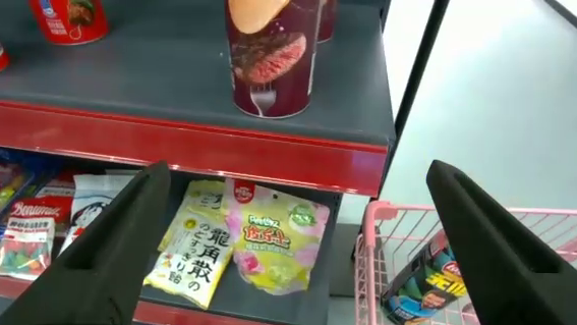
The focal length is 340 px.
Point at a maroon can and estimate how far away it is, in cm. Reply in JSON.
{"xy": [271, 24], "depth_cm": 20.1}
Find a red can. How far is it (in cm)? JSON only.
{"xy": [72, 21], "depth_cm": 33.2}
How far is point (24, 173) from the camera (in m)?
0.76
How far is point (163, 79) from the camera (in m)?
0.29
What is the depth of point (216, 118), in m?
0.26
